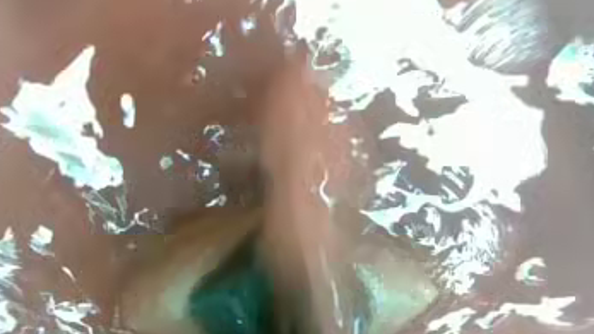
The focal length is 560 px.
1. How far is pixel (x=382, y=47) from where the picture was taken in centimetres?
8.8
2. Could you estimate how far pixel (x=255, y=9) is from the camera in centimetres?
8.6
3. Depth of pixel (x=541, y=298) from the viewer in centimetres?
10.0
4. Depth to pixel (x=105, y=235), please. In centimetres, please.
9.0
